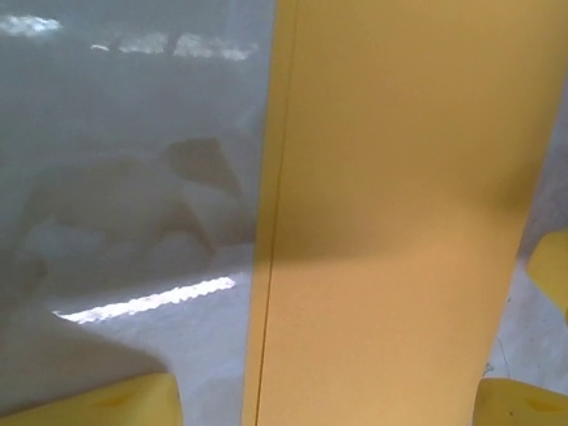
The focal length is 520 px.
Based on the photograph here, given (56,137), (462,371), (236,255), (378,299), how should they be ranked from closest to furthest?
1. (56,137)
2. (236,255)
3. (378,299)
4. (462,371)

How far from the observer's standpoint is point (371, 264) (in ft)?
0.387

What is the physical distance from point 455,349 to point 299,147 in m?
0.099

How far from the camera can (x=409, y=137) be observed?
0.362 ft

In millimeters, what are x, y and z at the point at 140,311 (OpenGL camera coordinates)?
(-23, -16, -86)

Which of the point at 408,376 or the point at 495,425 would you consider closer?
the point at 495,425

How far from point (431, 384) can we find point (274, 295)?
81 millimetres

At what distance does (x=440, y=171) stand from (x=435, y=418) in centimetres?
9.1

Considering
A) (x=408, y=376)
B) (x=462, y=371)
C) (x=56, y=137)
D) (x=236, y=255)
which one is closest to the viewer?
(x=56, y=137)

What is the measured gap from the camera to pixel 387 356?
0.444ft

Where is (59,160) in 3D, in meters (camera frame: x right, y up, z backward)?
(-0.030, 0.007, -0.070)

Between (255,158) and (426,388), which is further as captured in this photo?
(426,388)

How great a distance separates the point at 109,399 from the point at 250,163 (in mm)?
44

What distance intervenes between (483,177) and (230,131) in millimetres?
80

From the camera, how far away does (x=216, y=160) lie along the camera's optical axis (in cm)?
8.4

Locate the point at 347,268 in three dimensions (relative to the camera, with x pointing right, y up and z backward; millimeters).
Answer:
(14, -12, -113)

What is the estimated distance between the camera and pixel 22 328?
7.5 cm

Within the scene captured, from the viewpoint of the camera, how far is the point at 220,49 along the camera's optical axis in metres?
0.078

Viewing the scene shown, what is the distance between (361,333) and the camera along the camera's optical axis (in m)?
0.125

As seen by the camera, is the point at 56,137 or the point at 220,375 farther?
the point at 220,375

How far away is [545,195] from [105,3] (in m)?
0.144

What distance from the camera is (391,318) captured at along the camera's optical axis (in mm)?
130

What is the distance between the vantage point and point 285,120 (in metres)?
0.089
